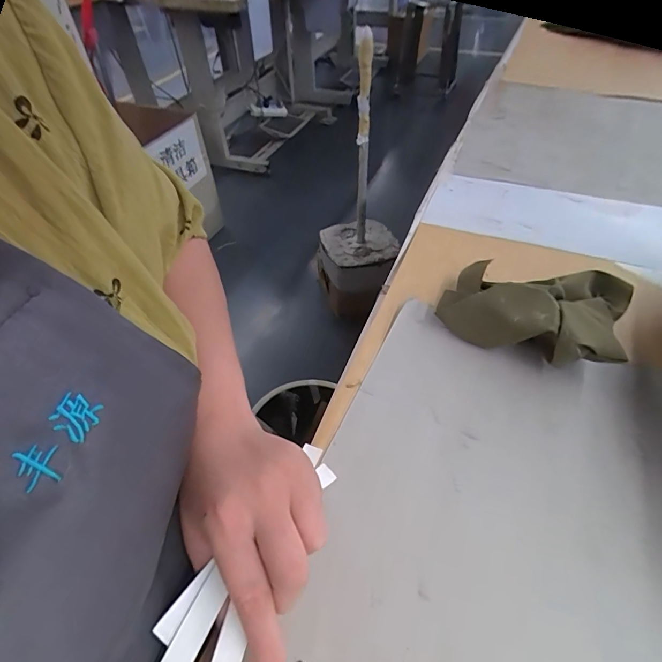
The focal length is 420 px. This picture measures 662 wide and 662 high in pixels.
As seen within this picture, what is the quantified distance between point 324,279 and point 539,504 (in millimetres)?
1185

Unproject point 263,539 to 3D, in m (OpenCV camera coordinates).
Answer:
(-0.037, 0.112, 0.229)

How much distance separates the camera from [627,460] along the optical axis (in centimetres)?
30.4

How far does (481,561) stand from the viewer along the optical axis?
0.264 meters

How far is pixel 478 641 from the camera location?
0.239 m

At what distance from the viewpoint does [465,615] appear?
0.246 meters

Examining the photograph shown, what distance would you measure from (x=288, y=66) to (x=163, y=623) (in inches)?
100.31

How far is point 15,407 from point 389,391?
0.257m

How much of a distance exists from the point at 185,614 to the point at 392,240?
48.66 inches

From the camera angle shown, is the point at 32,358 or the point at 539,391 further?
the point at 539,391

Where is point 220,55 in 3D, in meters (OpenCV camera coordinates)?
(-0.580, -1.449, 2.232)

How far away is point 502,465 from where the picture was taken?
0.999ft

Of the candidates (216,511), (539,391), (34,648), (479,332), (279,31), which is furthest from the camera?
(279,31)

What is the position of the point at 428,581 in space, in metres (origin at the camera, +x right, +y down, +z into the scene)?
(0.059, 0.153, 0.259)

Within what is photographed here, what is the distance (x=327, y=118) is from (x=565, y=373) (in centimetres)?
214.8

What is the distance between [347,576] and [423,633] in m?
0.051

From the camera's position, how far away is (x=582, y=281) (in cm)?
39.0

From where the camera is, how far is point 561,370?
345 millimetres

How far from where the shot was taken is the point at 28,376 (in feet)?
0.529

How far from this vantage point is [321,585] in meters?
0.257

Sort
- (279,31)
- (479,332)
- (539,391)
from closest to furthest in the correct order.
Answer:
(539,391) < (479,332) < (279,31)

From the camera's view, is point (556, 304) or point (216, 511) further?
point (556, 304)

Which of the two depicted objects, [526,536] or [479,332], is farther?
[479,332]
